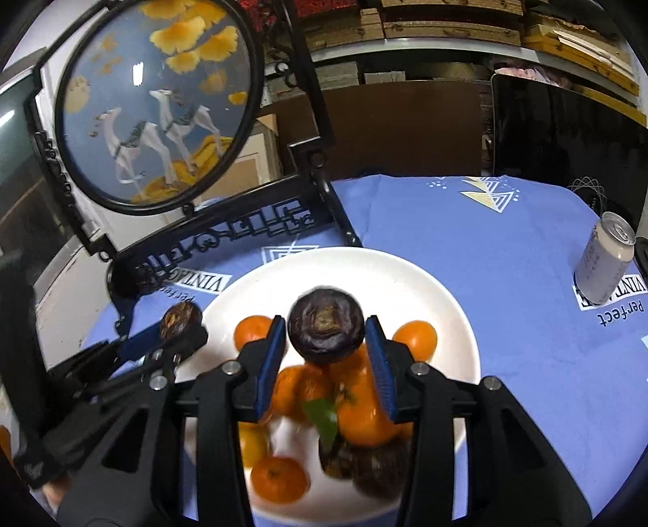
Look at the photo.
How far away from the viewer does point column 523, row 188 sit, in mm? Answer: 313 millimetres
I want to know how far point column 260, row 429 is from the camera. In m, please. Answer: 0.144 metres
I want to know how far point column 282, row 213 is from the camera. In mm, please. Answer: 327 millimetres
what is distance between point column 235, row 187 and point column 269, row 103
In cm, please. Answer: 43.1 centimetres
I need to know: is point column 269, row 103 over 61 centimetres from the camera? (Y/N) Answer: Y
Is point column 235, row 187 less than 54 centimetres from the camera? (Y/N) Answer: N
